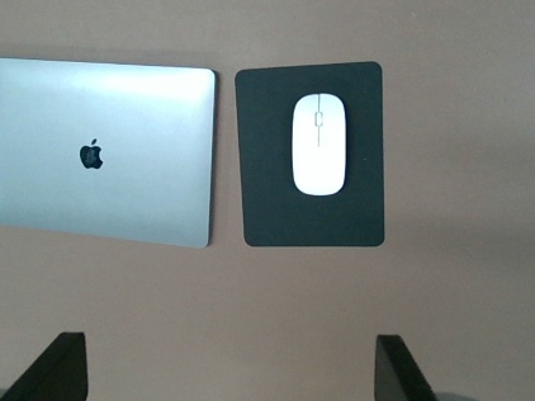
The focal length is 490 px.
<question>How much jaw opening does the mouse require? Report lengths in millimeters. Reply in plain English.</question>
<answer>59 mm, roughly.</answer>
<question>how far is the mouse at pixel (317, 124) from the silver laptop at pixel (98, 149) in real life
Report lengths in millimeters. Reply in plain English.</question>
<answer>267 mm</answer>
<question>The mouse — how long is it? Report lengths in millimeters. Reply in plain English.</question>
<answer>About 112 mm.</answer>
